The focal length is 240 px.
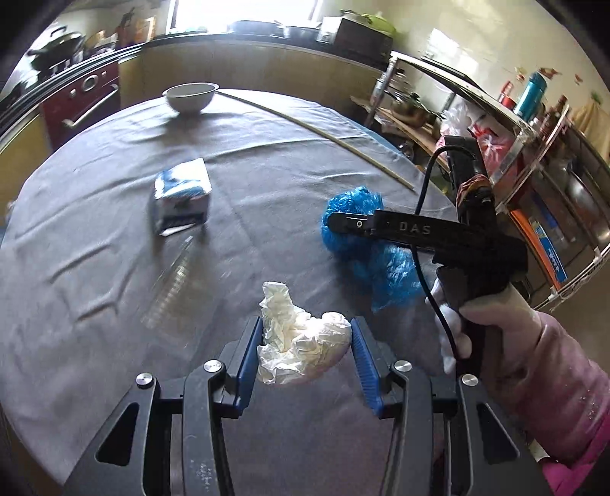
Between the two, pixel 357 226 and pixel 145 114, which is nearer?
pixel 357 226

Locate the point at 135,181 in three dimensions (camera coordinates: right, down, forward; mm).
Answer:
(-230, -111, 245)

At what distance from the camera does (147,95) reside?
2.969 ft

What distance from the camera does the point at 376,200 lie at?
23.1 cm

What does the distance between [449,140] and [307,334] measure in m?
0.185

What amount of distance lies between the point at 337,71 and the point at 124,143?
1.425 m

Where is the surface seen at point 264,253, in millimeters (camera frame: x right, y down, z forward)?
(-40, -8, 232)

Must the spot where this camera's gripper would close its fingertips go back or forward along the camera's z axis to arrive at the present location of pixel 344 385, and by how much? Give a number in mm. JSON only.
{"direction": "forward", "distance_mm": 45}

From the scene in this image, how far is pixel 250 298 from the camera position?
202 millimetres

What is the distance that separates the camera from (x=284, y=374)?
0.309 ft

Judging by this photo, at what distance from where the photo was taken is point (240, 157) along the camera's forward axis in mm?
318

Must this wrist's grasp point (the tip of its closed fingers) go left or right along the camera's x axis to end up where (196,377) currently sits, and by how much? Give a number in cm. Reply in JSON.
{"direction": "left", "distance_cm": 3.7}

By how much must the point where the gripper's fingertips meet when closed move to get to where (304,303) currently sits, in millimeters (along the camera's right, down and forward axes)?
(0, 3, 81)

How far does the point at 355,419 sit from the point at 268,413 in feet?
0.237

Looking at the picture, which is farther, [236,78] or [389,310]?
[236,78]

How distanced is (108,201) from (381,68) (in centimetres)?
178.0

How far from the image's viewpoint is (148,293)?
17.6 cm

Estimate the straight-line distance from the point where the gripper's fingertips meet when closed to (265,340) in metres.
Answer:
0.030

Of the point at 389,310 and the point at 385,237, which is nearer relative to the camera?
the point at 385,237

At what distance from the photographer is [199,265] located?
20.6 cm

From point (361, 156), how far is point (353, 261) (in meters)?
0.282

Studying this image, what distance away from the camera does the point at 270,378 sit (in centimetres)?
9.4

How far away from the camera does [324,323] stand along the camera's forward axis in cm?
10.9

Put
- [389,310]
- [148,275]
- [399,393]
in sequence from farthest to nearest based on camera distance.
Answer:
1. [389,310]
2. [148,275]
3. [399,393]

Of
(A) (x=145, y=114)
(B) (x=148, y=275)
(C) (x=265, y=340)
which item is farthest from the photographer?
(A) (x=145, y=114)

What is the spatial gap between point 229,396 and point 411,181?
0.461 meters

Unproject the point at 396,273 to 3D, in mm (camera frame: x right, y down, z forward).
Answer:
(84, 10, 201)
